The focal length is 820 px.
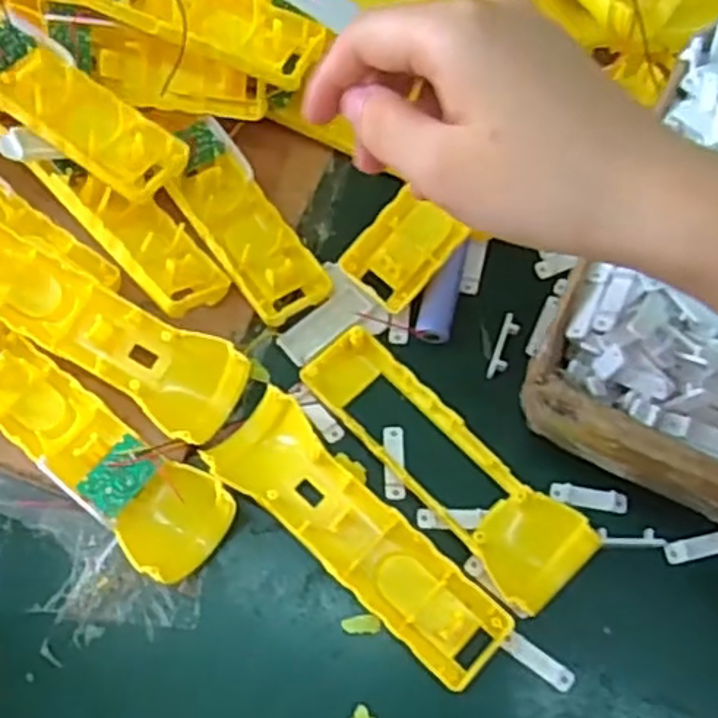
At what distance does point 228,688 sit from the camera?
1.250ft

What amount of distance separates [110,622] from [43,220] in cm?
21.7

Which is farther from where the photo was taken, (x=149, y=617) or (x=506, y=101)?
(x=149, y=617)

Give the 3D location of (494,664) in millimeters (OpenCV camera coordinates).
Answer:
(63, 140, 372)

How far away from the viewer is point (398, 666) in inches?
14.88

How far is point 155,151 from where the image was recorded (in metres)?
0.434

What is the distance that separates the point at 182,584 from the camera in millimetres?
397

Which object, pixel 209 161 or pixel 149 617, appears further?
pixel 209 161

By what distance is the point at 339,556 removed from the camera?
383 mm

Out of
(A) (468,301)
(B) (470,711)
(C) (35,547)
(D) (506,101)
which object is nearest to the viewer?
(D) (506,101)

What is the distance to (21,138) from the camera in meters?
0.432

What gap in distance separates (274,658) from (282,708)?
0.073 ft

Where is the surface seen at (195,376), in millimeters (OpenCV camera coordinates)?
(-83, 9, 417)

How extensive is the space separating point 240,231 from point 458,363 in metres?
0.140

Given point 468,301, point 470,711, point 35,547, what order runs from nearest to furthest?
point 470,711 → point 35,547 → point 468,301

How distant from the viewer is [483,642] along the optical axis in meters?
0.377

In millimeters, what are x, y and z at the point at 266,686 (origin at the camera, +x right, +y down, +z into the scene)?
(-43, 153, 381)

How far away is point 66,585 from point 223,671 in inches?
3.45

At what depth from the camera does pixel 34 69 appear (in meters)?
0.435

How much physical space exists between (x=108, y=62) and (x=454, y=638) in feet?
1.176

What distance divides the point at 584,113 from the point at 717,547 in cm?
25.0

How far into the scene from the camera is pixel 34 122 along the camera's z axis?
42.8 cm

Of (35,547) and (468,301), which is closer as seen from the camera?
(35,547)
